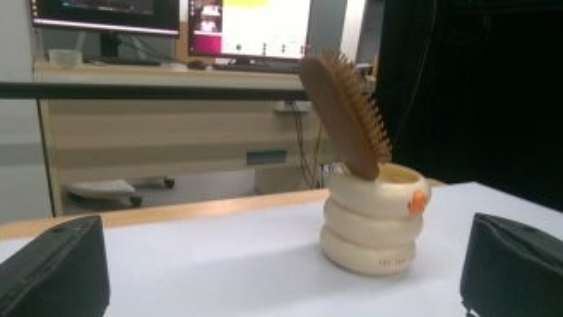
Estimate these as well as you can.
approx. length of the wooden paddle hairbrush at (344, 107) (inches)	4.6
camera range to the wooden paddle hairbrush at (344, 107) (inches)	12.2
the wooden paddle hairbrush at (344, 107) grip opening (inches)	1.9
